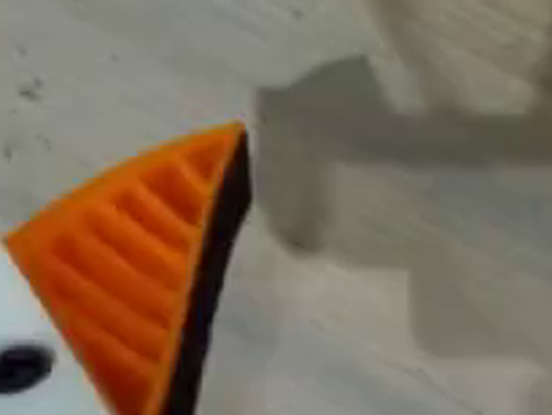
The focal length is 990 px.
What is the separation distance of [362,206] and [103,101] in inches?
3.19

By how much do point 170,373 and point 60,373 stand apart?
19 mm

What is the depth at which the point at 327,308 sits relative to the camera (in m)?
0.30

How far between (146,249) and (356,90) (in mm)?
111

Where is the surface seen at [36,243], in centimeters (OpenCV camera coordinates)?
(-4.1, 0.6, 18.6)

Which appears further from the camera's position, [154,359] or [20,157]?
[20,157]

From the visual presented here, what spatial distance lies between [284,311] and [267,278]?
0.01 meters

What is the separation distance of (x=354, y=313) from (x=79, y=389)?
0.508ft

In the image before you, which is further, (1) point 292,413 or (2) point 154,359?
(1) point 292,413

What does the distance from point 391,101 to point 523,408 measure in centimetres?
10.1

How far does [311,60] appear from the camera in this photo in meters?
0.28

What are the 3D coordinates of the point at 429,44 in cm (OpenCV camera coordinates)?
(4.2, -4.5, 26.8)

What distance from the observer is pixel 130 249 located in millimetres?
185

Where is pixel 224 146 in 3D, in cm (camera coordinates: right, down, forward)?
(-1.0, -1.2, 19.8)

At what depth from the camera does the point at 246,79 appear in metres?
0.28

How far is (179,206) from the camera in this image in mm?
191

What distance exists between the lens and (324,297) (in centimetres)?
30.1

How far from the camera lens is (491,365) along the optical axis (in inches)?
11.59

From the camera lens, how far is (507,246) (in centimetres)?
28.1

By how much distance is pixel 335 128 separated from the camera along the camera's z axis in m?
0.28
